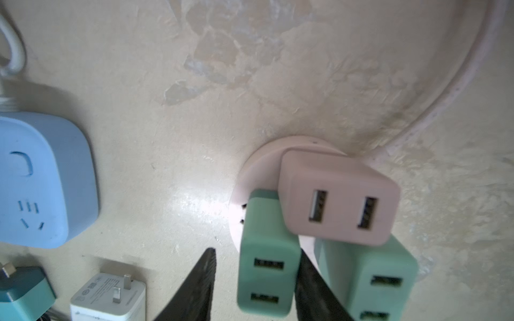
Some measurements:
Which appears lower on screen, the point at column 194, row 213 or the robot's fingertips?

the robot's fingertips

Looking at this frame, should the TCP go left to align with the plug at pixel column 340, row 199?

no

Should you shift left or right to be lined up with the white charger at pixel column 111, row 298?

left

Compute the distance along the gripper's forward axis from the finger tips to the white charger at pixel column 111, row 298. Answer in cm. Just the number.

3.3

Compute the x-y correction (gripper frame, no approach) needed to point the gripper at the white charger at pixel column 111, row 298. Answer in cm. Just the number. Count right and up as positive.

-12.9, -9.4

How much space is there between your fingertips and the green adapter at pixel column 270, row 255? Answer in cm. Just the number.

2.5

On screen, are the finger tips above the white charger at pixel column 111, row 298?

yes

